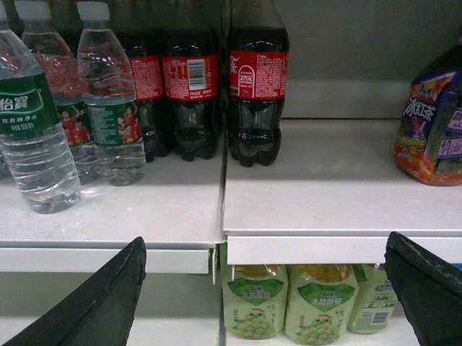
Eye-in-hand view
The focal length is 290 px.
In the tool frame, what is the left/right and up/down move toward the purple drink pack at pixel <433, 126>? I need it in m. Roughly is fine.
0.23 to the right; 0.05 down

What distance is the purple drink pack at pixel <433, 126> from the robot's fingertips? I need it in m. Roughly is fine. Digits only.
0.36

